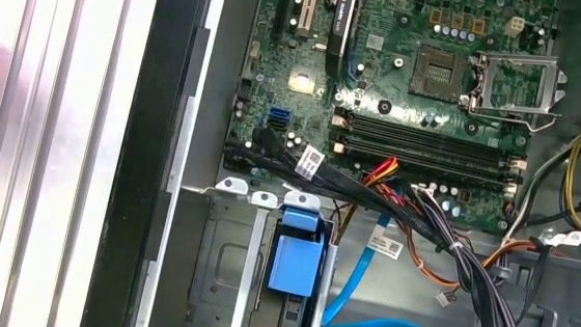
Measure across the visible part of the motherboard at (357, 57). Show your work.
Physical span ≈ 24.1 cm
Edge pixels: (253, 31), (541, 104)
Apparent span = √((541 − 253)² + (104 − 31)²) = 297 px
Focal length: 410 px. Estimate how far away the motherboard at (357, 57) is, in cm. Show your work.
Depth = focal length × physical span / apparent span = 410 × 24.1 / 297 = 33.3 cm
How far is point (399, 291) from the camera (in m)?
0.356
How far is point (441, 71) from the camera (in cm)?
34.3
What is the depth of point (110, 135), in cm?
35.2
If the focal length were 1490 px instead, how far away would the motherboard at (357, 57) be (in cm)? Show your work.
Depth = focal length × physical span / apparent span = 1490 × 24.1 / 297 = 120.9 cm
